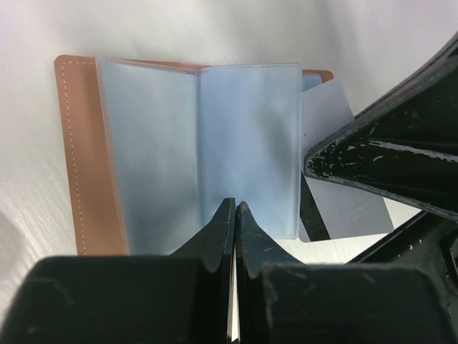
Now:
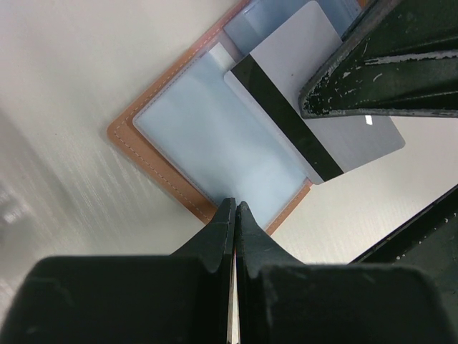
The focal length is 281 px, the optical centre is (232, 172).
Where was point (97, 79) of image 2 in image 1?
[44, 129]
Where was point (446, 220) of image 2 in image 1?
[411, 247]
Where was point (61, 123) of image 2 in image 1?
[12, 169]
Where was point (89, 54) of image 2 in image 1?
[36, 108]
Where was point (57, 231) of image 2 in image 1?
[9, 265]
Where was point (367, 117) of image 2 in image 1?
moved
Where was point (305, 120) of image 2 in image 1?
moved
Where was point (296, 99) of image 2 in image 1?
moved
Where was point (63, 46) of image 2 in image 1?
[12, 102]
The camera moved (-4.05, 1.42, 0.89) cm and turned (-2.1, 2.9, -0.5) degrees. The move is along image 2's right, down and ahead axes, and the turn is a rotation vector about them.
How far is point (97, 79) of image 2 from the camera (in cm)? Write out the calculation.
Match in image 1: (44, 129)
Lens distortion: small
Corrected for the turn = (44, 129) rotated by (2.1, -2.9, 0.5) degrees = (22, 115)
Shift in x = 22 - 97 = -75 px
Pixels from centre = 22 - 232 = -210 px
Depth = (focal length * move right - pixels from centre * move ahead) / shift = (281 * (-4.05) - (-210) * 0.89) / (-75) = (-1138.05 - (-186.9)) / (-75) = -951.15 / (-75) = 12.7 cm
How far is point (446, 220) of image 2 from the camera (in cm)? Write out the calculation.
Match in image 1: (411, 247)
Lens distortion: small
Corrected for the turn = (411, 247) rotated by (2.1, -2.9, 0.5) degrees = (390, 235)
Shift in x = 390 - 446 = -56 px
Pixels from centre = 390 - 232 = 158 px
Depth = (focal length * move right - pixels from centre * move ahead) / shift = (281 * (-4.05) - 158 * 0.89) / (-56) = (-1138.05 - 140.62) / (-56) = -1278.67 / (-56) = 22.8 cm
